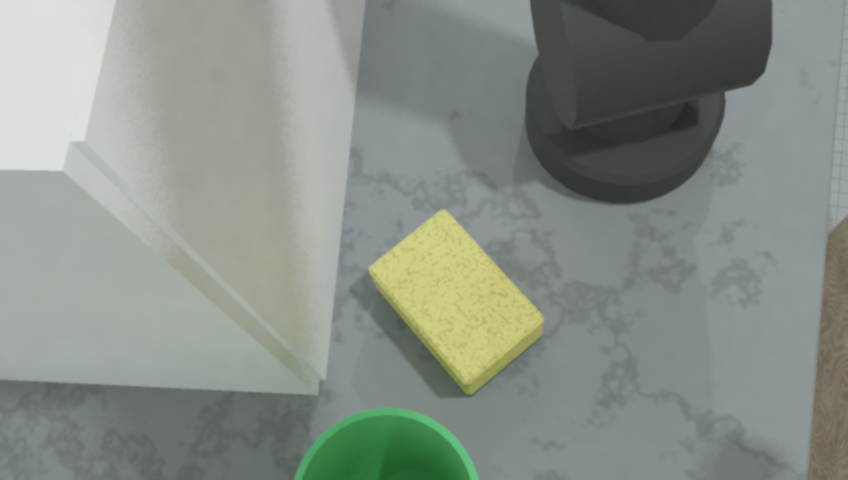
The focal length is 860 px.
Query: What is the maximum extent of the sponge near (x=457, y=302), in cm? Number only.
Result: 8.9
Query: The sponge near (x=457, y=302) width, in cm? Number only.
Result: 5.7
